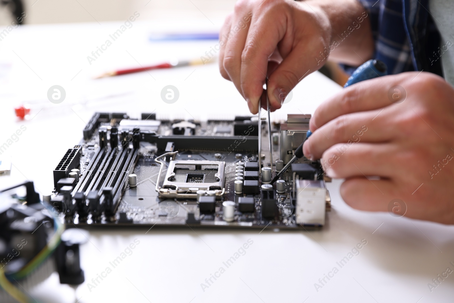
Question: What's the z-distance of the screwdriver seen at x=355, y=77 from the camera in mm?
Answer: About 507 millimeters

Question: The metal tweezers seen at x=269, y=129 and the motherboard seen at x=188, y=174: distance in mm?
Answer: About 76 millimeters

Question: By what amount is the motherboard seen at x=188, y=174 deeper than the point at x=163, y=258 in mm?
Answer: About 88 millimeters

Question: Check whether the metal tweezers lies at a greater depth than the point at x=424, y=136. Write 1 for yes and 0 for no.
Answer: 1

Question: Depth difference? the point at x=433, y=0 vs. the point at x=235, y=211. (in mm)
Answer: About 128 millimeters

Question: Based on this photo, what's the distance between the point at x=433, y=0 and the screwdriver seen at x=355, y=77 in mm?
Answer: About 147 millimeters

